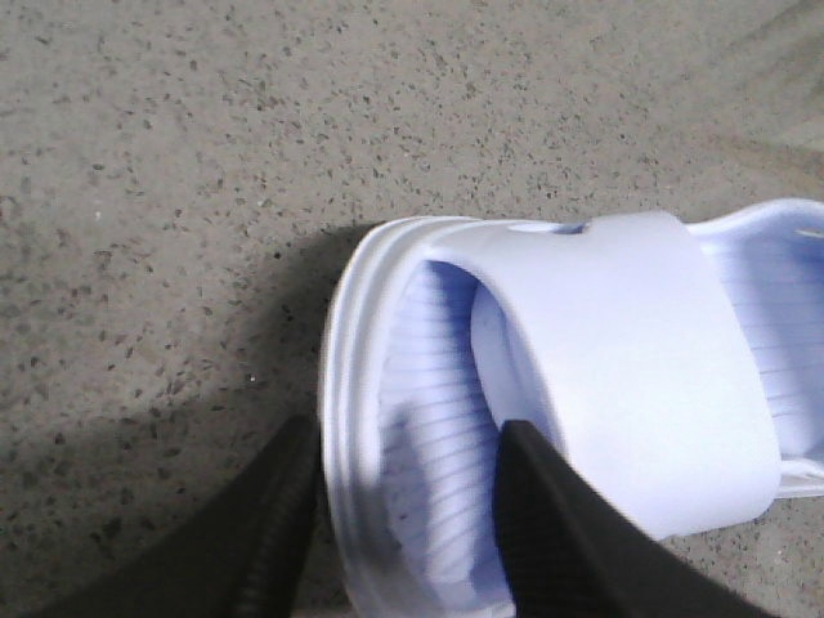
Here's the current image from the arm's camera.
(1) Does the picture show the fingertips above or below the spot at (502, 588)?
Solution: Above
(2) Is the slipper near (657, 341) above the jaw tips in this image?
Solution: Yes
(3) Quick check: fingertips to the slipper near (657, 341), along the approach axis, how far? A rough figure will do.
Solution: ~0.05 m
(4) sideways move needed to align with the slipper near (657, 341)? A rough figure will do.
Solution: Right by 0.06 m
